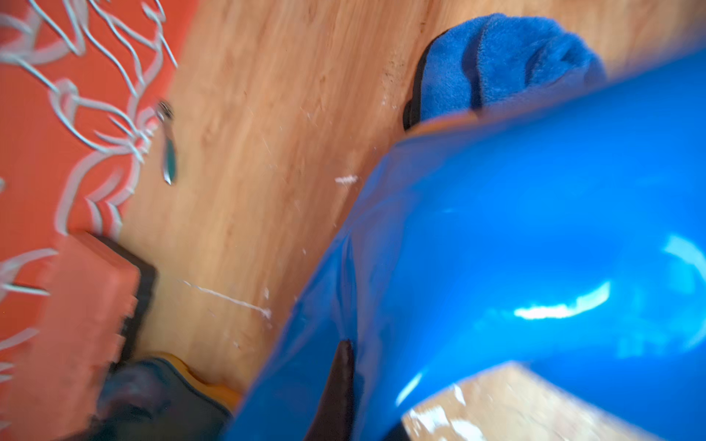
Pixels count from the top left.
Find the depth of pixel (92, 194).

Its depth is about 42.7 centimeters.

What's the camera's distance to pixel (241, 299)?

It's roughly 30.8 centimeters from the lens.

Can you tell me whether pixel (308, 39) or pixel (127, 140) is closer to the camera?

Looks like pixel (308, 39).

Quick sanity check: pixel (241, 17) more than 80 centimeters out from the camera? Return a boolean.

false

